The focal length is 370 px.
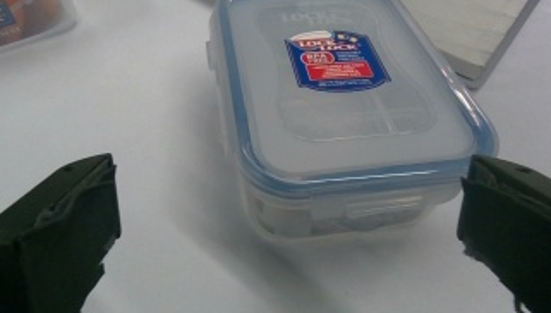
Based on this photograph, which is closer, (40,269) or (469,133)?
(40,269)

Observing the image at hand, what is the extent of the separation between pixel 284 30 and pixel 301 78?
31 mm

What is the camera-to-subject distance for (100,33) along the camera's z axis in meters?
0.236

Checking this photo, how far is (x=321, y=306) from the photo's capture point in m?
0.145

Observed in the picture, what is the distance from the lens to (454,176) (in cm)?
12.6

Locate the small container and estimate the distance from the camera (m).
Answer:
(347, 105), 0.139 m

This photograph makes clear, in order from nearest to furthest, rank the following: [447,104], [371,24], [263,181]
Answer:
[263,181] → [447,104] → [371,24]

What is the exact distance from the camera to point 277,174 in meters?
0.120

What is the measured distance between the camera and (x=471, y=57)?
8.66 inches

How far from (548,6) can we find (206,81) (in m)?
0.256

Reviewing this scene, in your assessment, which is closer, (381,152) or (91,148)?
(381,152)

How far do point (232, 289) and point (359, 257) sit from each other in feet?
0.178

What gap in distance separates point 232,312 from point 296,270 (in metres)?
0.030

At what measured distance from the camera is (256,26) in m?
0.164

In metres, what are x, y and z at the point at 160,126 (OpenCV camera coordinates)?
(-0.061, -0.016, 0.193)

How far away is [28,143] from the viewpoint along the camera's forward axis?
180 millimetres

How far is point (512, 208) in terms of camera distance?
7.6cm

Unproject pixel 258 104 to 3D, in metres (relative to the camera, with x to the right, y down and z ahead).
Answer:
(-0.006, -0.019, 0.137)
